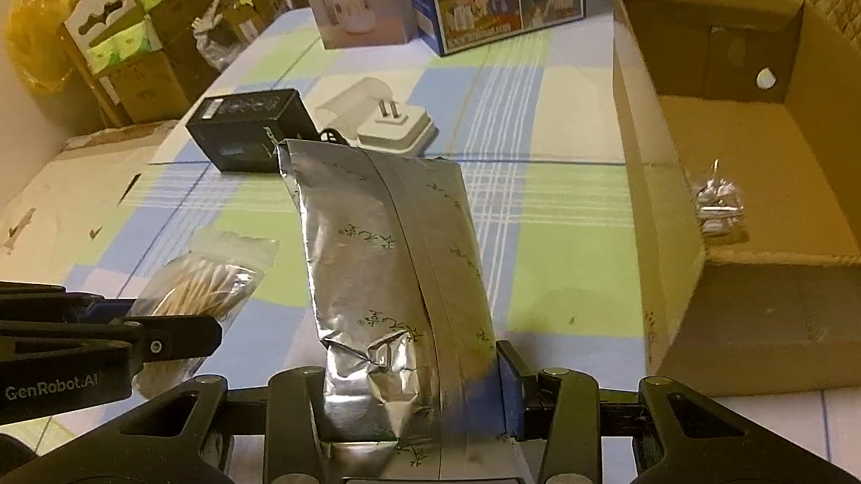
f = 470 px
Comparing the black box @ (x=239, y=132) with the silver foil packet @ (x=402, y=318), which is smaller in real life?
silver foil packet

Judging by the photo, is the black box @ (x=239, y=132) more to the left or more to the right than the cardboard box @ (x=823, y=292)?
left

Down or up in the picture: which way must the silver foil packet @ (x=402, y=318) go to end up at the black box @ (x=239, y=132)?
up

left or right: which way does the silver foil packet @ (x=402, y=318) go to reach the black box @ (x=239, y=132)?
left

